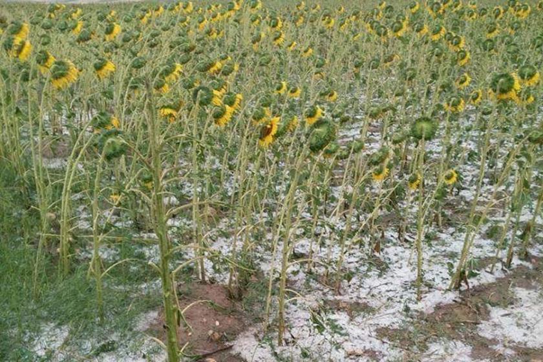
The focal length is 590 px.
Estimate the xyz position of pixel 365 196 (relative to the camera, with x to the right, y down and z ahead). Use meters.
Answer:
(0.57, 0.09, 3.56)

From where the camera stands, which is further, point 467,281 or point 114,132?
point 467,281

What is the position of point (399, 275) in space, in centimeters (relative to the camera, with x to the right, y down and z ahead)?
(73, 53, 334)

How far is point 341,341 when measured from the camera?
2.78 m

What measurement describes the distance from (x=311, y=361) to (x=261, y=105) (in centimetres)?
133

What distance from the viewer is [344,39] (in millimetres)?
8023

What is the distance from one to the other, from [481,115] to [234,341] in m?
3.40

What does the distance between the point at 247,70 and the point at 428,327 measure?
3.97 metres

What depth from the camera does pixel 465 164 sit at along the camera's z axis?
477cm

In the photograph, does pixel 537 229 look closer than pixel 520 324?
No

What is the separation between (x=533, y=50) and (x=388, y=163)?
4.16 meters

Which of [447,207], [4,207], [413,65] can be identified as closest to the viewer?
[4,207]

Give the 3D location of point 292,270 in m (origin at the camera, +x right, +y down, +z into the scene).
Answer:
(0.12, 0.51, 3.38)

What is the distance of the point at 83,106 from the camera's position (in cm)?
507

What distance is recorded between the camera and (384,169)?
3.19m

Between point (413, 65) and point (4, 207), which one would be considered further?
point (413, 65)

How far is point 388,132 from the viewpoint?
204 inches

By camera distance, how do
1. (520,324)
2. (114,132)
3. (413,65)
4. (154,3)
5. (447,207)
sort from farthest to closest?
1. (154,3)
2. (413,65)
3. (447,207)
4. (520,324)
5. (114,132)

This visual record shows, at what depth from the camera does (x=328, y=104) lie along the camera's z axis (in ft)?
19.4

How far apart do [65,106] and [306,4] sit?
8.24m

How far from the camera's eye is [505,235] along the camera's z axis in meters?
3.65

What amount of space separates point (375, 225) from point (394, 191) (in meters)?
0.48

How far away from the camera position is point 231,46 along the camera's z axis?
6.01m
